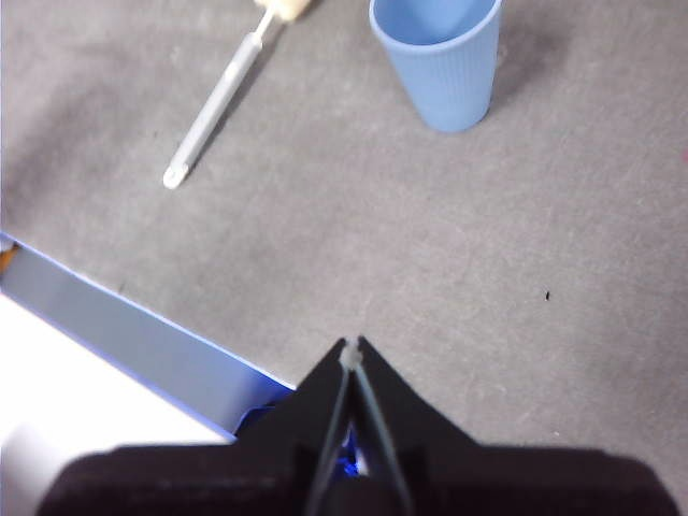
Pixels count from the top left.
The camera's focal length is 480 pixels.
Q1. In this picture, how far from the camera is the cup at (421, 51)? Give it in centimetres.
A1. 28.6 centimetres

Q2. Tell me whether the cup at (421, 51) is above or below the gripper axis in the wrist view, and how far. Give it in centimetres.
A2. up: 8.2 centimetres

Q3. For alignment with the cup at (421, 51), is a left correction of the hand required?
A3. no

